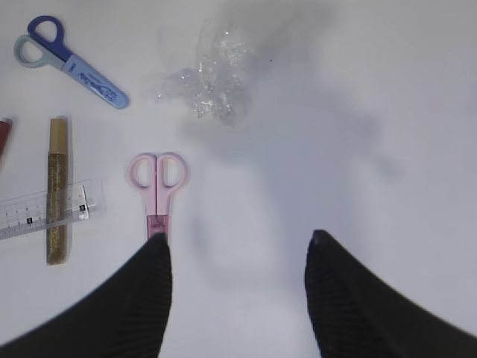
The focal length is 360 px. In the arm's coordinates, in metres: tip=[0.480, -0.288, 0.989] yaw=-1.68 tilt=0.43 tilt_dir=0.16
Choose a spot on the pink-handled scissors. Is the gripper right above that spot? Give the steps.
Pink-handled scissors: pixel (157, 186)
Spot straight below the gripper: (260, 191)
Offset right in the image ≈ -0.092 m
Offset up in the image ≈ 0.004 m
Image right, in the arm's axes = (cos(yaw), sin(yaw)) = (cos(-1.68), sin(-1.68)) = (-0.109, -0.994)
Image up, in the arm's axes = (-sin(yaw), cos(yaw)) = (0.994, -0.109)
Move = offset right × image right + offset up × image up = -0.092 × (-0.109, -0.994) + 0.004 × (0.994, -0.109) = (0.014, 0.091) m
Goal = tip + move = (0.480, -0.288) + (0.014, 0.091) = (0.494, -0.197) m
Length of the move = √(0.014² + 0.091²) = 0.092 m
Lined up (within 0.02 m)? 0.092 ≥ 0.02, so no
